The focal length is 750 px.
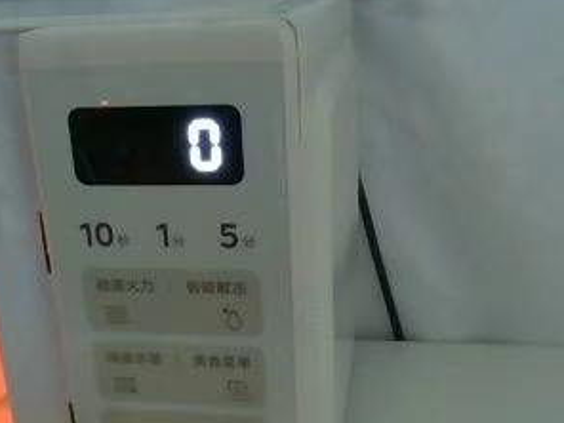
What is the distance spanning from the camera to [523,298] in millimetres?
527

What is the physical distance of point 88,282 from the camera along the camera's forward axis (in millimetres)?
239

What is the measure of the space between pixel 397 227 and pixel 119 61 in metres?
0.343

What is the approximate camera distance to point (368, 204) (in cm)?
52.8

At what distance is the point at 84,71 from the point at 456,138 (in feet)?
1.076

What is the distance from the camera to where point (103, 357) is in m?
0.247

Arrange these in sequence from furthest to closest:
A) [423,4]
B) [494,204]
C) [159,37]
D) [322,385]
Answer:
[494,204] → [423,4] → [322,385] → [159,37]

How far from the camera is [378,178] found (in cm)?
51.9

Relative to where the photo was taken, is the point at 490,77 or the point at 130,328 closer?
the point at 130,328

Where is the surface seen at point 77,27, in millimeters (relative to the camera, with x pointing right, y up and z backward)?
(-59, 53, -217)

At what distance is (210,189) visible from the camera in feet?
0.734

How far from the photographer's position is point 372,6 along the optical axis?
476 millimetres

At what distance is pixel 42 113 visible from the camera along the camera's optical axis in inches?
8.79

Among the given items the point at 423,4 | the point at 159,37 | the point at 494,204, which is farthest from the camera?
the point at 494,204

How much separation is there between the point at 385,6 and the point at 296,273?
29.2 centimetres

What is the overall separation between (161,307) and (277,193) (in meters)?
0.054

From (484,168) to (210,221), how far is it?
316mm

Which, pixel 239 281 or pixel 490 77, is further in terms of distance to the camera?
pixel 490 77

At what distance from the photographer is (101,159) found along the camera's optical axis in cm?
22.5

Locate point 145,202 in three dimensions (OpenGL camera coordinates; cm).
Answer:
(-4.1, 0.2, -22.8)

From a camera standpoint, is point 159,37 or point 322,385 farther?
point 322,385

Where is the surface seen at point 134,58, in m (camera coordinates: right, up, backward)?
(-0.042, 0.043, -0.214)

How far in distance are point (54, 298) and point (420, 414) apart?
0.286 metres
